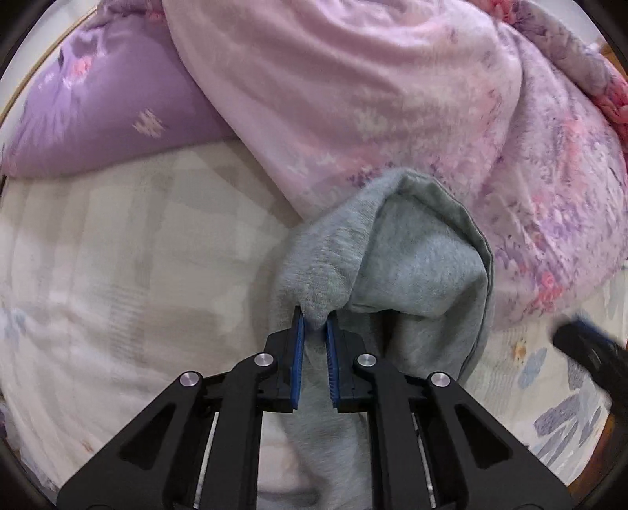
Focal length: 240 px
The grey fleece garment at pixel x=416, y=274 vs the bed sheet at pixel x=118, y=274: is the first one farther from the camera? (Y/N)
N
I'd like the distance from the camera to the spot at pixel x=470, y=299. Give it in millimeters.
Approximately 135 mm
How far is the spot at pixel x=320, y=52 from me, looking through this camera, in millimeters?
Approximately 117 mm
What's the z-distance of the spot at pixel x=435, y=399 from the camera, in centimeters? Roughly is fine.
Approximately 6 cm
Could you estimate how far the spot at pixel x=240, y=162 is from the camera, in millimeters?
Approximately 217 mm
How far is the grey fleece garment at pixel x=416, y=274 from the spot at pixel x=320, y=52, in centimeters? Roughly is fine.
Approximately 15 cm
